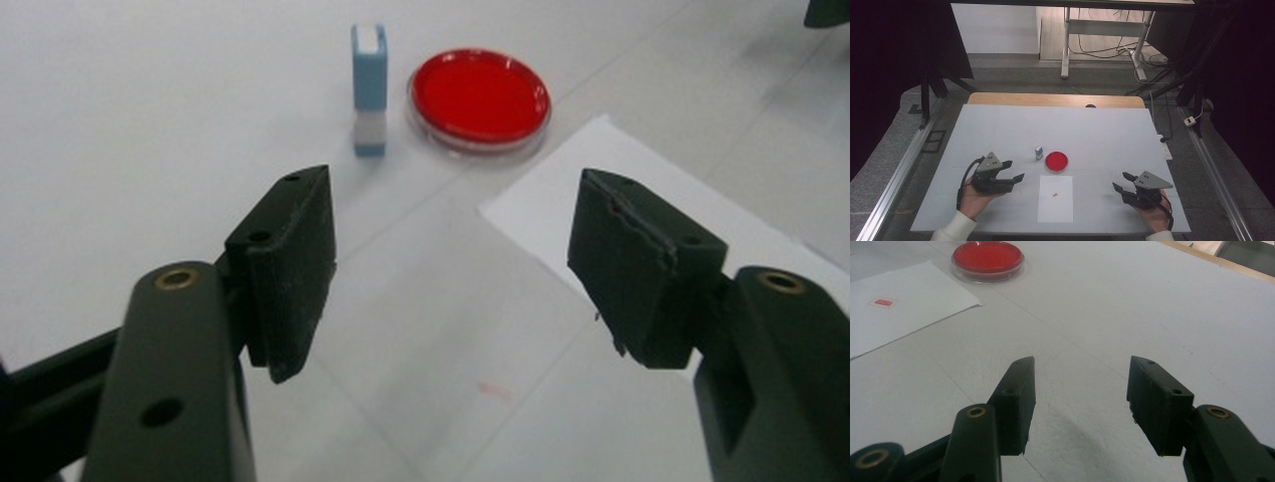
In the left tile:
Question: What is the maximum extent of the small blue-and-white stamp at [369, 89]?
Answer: 60 mm

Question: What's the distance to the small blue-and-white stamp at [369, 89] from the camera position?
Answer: 190 mm

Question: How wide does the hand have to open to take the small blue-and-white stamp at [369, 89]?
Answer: 14 mm

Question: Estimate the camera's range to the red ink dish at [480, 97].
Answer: 237 mm

